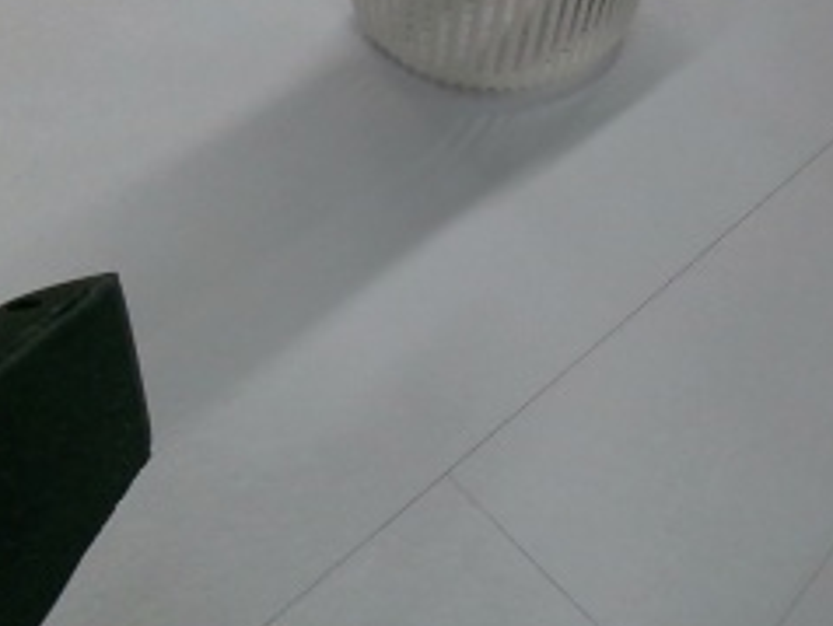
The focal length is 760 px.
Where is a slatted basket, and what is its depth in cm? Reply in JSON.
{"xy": [502, 8], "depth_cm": 26.4}
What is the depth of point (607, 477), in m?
0.22
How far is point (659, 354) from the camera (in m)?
0.25
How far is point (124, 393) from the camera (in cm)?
8.3
